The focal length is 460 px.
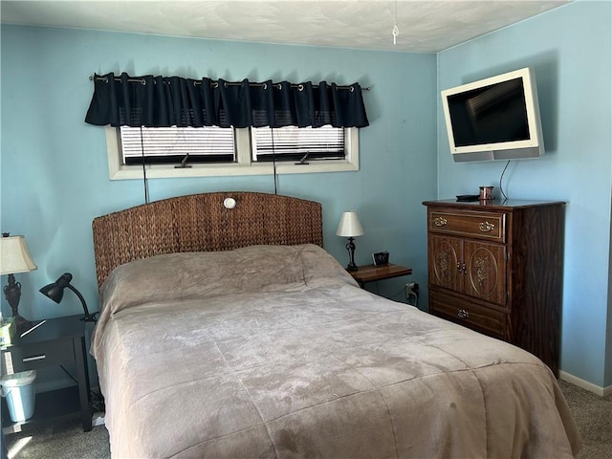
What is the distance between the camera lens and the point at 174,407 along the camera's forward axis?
4.76 feet

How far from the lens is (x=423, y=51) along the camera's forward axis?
3.87m

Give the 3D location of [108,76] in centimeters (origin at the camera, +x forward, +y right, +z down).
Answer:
(293, -126, -98)

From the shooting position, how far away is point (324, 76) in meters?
3.59

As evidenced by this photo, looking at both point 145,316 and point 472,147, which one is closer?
point 145,316

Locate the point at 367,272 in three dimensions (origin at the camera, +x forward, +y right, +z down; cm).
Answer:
(353, 47, 33)

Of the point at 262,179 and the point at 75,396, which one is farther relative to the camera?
the point at 262,179

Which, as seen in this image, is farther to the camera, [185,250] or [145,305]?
[185,250]

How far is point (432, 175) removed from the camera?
4113 millimetres

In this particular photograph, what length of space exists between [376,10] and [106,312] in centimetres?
237

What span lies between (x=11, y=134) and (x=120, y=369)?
180cm

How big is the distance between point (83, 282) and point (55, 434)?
0.91 m

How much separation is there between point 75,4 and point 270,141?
4.93ft

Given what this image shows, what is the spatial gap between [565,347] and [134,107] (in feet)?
10.7

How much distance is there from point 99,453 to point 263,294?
1.20 meters

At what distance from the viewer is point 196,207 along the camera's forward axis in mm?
3191

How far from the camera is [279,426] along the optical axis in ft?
4.46

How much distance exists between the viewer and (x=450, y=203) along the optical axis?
3234 millimetres

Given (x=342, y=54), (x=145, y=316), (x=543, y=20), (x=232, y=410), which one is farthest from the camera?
(x=342, y=54)

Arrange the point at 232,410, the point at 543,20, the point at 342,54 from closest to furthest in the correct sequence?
the point at 232,410, the point at 543,20, the point at 342,54

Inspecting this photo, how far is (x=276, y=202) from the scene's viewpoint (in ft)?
11.3

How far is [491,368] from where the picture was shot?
66.4 inches

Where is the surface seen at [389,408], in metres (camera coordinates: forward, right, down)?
(1.47, 0.27, 0.57)
